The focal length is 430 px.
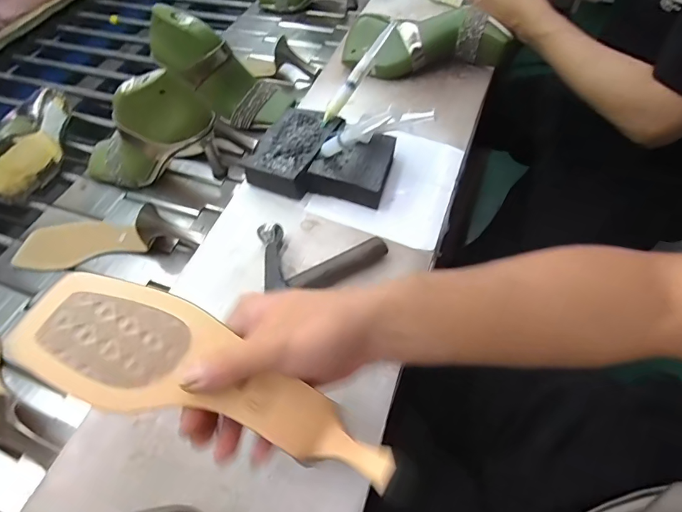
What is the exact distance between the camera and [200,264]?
1.659 feet

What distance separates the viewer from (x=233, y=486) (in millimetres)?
339

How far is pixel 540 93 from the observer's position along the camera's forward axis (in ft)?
2.09

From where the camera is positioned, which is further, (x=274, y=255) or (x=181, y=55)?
(x=181, y=55)

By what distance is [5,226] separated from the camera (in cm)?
88.9

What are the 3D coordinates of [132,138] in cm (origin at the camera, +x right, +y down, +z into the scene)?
(-27.1, -15.3, 55.3)

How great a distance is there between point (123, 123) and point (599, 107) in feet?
2.08

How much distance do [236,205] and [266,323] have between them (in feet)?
0.94

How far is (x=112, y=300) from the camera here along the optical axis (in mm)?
283

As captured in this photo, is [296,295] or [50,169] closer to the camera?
[296,295]

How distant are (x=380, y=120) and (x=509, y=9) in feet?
1.29

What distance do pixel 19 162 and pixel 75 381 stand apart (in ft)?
1.62

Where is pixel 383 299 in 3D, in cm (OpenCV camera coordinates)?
(3.0, 3.0, 29.8)

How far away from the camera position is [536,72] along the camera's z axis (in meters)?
0.60

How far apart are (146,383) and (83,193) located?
478 millimetres

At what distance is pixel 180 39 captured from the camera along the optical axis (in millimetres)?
607

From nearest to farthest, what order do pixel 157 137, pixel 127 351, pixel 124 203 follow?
pixel 127 351, pixel 157 137, pixel 124 203

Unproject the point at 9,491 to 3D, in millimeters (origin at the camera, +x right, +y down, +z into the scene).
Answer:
(-310, 220, 398)

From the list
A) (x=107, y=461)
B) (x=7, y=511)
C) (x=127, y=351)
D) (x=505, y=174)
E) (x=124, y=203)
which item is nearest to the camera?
(x=127, y=351)

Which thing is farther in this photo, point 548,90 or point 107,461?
point 548,90

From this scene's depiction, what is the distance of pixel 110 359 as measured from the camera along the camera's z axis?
269 mm

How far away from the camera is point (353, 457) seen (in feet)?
0.91
